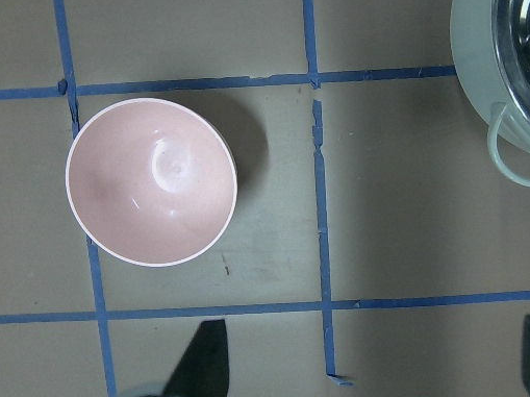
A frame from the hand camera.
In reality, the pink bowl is 14.7 cm wide.
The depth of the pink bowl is 47.5 cm.
